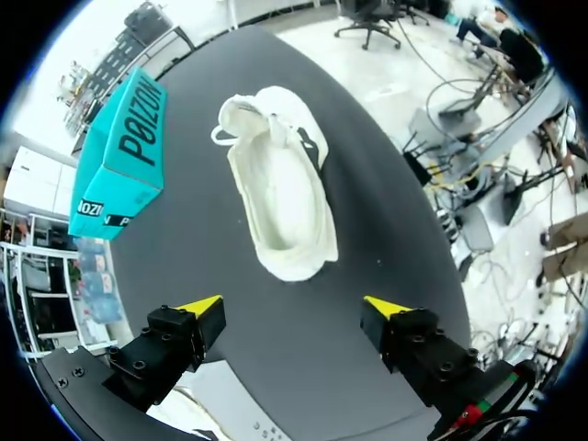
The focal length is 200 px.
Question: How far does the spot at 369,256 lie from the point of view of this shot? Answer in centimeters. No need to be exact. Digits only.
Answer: 24

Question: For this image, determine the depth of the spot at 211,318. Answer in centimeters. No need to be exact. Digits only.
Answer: 8

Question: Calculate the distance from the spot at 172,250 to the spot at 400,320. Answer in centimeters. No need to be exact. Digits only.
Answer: 36

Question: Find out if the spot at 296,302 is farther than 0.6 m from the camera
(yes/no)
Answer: No.

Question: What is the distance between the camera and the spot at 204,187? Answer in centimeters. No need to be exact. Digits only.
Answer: 31

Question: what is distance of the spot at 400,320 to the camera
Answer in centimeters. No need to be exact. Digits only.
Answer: 6

